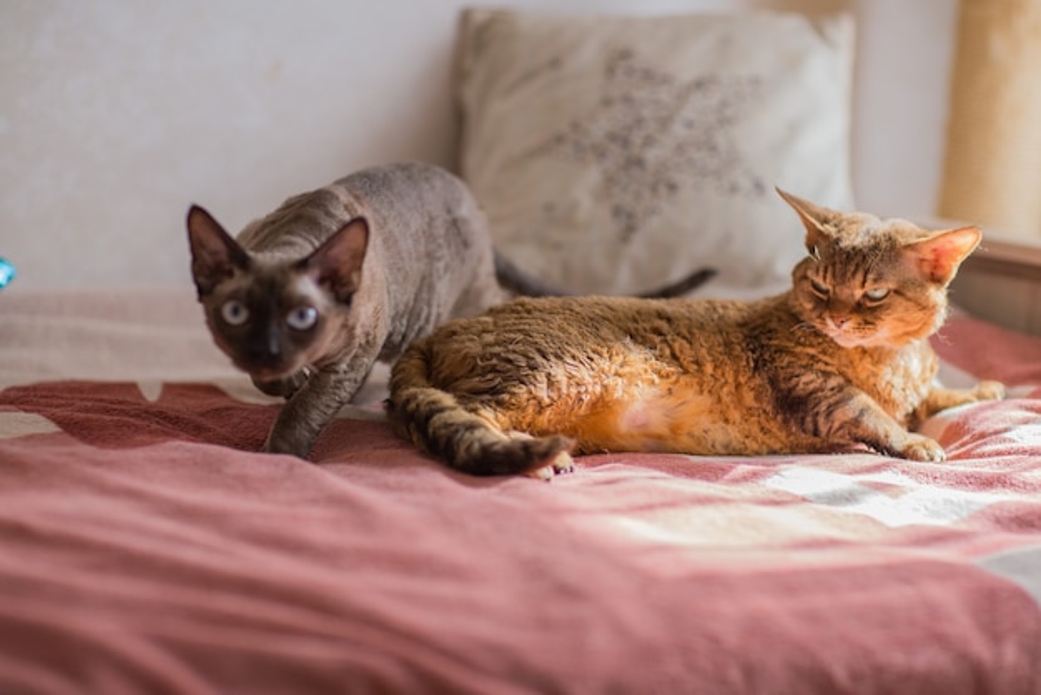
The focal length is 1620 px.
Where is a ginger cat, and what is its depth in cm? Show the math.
Position in the image: (702, 364)
Edge pixels: (388, 409), (942, 320)
Size in pixels = √((942 - 388)² + (409 - 320)²) = 561 px
Physical size ≈ 44.5 cm
Distance = focal length × physical size / size in pixels = 1620 × 44.5 / 561 = 128.5 cm
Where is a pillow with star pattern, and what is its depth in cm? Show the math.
Position in the image: (654, 142)
Edge pixels: (461, 142), (847, 142)
Size in pixels = 847 - 461 = 386 px
Physical size ≈ 40.6 cm
Distance = focal length × physical size / size in pixels = 1620 × 40.6 / 386 = 170.4 cm
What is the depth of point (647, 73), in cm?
171.0
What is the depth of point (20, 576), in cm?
96.2
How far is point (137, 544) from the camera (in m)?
1.00
